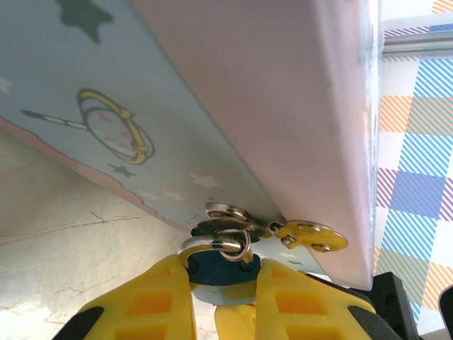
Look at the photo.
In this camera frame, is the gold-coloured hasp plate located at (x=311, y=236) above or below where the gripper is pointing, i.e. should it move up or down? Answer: up
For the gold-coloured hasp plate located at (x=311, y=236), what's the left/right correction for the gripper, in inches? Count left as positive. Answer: -0.9
